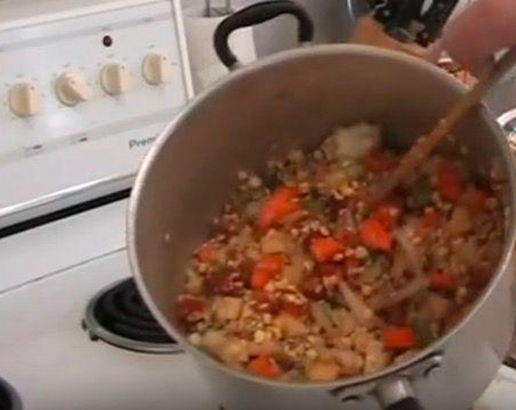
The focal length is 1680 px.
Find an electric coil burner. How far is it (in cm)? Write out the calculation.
Location: (125, 320)
Edges: (93, 298), (178, 351)
Apparent span = √((178 - 93)² + (351 - 298)²) = 100 px
Physical span ≈ 9.2 cm
Depth = focal length × physical span / apparent span = 1680 × 9.2 / 100 = 154.6 cm
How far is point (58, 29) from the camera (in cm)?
159.9
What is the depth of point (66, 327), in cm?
155.5
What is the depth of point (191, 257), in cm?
142.4
